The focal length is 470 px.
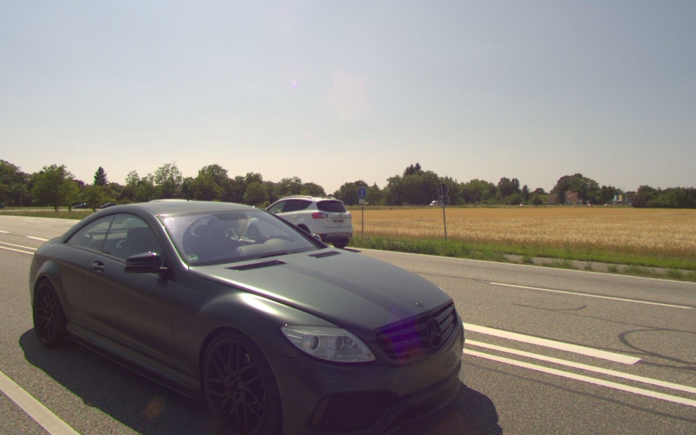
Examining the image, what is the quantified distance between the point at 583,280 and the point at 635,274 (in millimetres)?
2895

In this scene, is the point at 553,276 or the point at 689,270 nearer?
the point at 553,276

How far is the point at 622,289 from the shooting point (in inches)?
341

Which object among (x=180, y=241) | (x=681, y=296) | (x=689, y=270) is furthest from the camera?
(x=689, y=270)

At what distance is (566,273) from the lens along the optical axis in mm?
10966

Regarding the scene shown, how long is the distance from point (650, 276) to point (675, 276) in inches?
19.2

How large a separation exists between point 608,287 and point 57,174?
78126 mm

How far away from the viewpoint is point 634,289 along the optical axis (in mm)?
8798

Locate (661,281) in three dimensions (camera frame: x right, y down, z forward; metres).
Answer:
(6.24, 1.22, 9.97)

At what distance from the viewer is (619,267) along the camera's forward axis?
555 inches

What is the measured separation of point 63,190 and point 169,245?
251ft

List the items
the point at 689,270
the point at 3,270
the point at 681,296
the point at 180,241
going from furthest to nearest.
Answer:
the point at 689,270 → the point at 3,270 → the point at 681,296 → the point at 180,241

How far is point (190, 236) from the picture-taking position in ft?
17.0

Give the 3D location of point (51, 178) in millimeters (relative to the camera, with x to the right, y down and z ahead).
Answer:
(-44800, -5701, 68448)

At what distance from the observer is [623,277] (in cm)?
1050

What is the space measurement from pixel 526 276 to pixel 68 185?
76.3m

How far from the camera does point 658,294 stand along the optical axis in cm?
839

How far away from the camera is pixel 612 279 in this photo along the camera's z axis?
9.98 metres

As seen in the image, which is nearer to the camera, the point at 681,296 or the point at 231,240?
the point at 231,240

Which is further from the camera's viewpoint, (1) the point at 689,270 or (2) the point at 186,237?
(1) the point at 689,270

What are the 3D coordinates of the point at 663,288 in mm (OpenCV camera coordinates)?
(5697, 1226, 9041)

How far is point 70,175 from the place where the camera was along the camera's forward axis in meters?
69.3

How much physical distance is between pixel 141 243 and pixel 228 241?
1107mm
